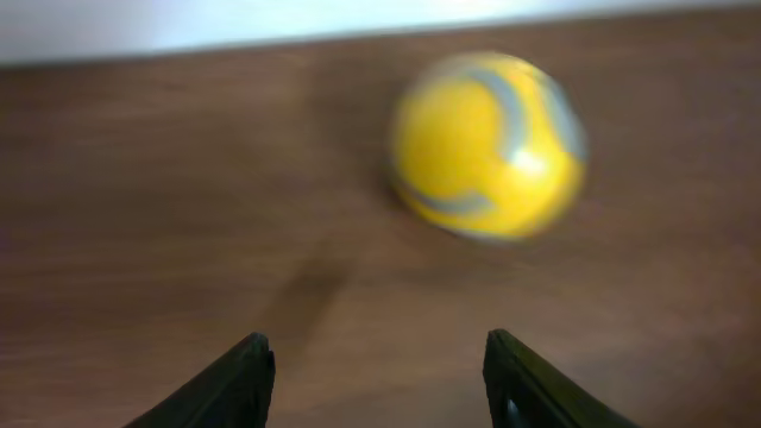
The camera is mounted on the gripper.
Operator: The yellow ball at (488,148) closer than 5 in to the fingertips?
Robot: Yes.
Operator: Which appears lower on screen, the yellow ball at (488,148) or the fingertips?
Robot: The fingertips.
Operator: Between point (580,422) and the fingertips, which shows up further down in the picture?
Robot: Point (580,422).
